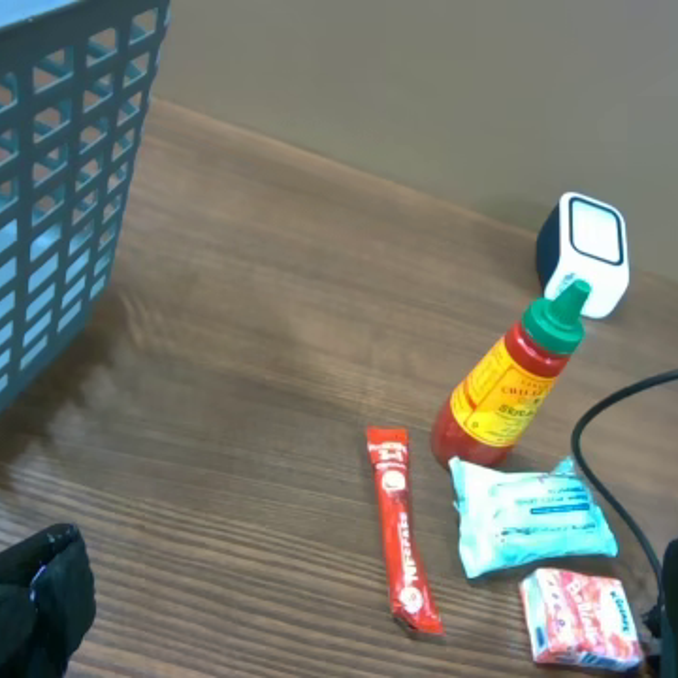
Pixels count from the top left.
Q: How wide should I open the fingers to get around the red sauce bottle? Round it. Spell it out.
A: Two inches
Q: How far into the scene is the orange-and-white packet located at (413, 609), counting from the camera? Round it. Spell it out.
A: Fifteen inches
Q: Estimate the real-world distance between the white barcode scanner located at (581, 242) and the orange-and-white packet located at (413, 609). Round it. Spell it out.
A: Eighteen inches
